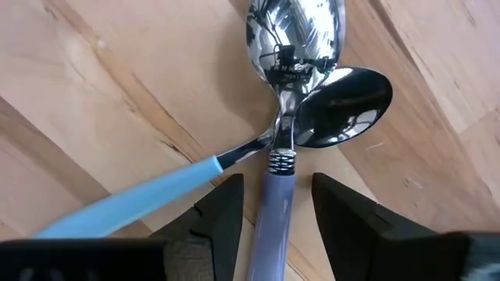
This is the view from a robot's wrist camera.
**Question:** Please estimate the fingertips' distance from the light-blue-handled spoon at (133, 199).
a: 6 centimetres
b: 22 centimetres
c: 12 centimetres
**Answer:** a: 6 centimetres

**Question:** The purple-handled spoon at (271, 215) relative to the end effector axis, up/down, as seen from the wrist camera, in centimeters? A rough figure will do.
**Answer:** down 1 centimetre

**Question:** Estimate depth: the purple-handled spoon at (271, 215).
a: 11 centimetres
b: 5 centimetres
c: 7 centimetres
d: 4 centimetres
**Answer:** a: 11 centimetres

